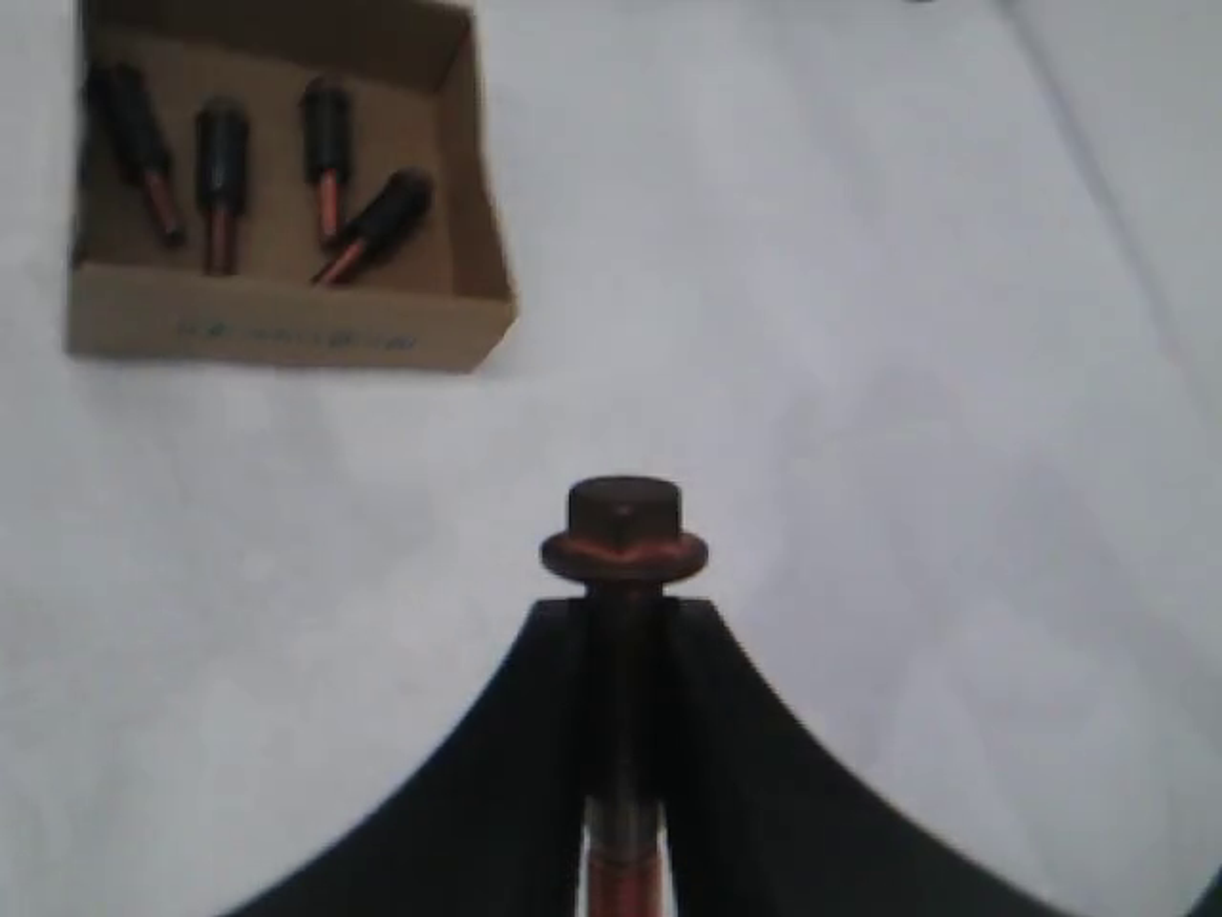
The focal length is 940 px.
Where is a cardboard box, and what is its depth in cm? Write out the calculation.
Position in the image: (289, 335)
Endpoints: (79, 186), (485, 186)
Span in pixels = 485 - 79 = 406 px
Actual span: about 15.8 cm
Distance from the camera = focal length * actual span / span in pixels = 940 * 15.8 / 406 = 36.6 cm
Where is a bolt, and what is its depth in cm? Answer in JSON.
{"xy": [623, 547], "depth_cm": 10.6}
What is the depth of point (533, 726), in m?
0.085
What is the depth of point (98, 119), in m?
0.382
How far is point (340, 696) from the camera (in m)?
0.345
